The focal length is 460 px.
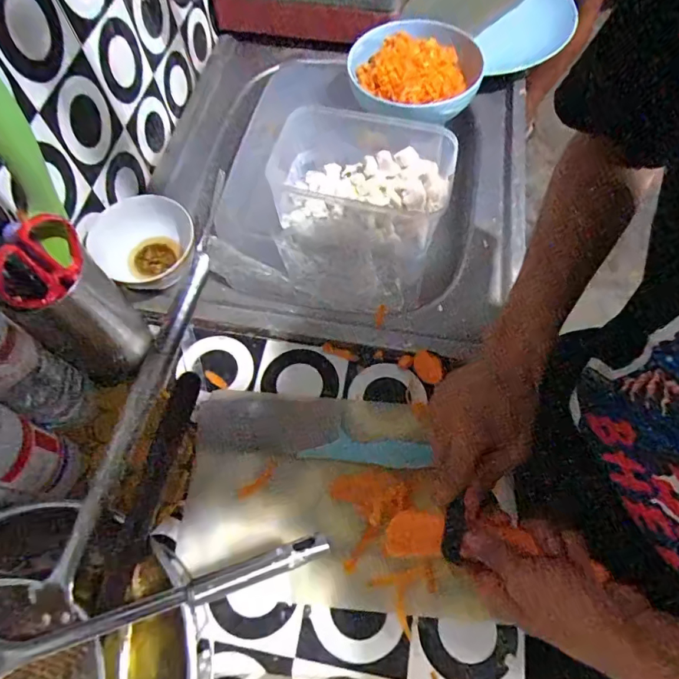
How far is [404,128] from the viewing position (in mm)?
545

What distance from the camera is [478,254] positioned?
57.6 centimetres

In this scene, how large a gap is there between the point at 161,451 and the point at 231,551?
0.417ft

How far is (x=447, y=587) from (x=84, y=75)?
60.1 cm

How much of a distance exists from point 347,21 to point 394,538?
81.1 cm

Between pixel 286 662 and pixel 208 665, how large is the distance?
0.219 feet

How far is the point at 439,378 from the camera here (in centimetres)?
49.7

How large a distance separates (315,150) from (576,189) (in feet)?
1.014

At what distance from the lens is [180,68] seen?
24.32 inches

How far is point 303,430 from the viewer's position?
1.591 ft

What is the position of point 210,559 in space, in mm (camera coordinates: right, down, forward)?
(-120, 205, 428)

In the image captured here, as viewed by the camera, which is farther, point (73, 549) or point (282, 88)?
point (282, 88)

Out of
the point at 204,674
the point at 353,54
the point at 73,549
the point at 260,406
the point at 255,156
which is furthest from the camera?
the point at 255,156

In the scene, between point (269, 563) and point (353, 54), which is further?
point (353, 54)

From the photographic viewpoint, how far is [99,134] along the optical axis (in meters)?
0.497

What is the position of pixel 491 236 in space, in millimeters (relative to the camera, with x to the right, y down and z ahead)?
(194, -131, 585)

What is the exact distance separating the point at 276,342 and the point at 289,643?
0.962 ft

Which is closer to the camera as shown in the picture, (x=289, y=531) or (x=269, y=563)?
(x=269, y=563)

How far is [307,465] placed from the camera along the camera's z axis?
467mm

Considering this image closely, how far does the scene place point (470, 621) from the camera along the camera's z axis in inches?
16.19

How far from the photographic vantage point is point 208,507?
1.473ft

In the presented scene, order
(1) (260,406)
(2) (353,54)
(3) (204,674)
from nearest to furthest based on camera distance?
1. (3) (204,674)
2. (1) (260,406)
3. (2) (353,54)

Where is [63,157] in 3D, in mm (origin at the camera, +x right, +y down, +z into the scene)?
(-268, -177, 446)
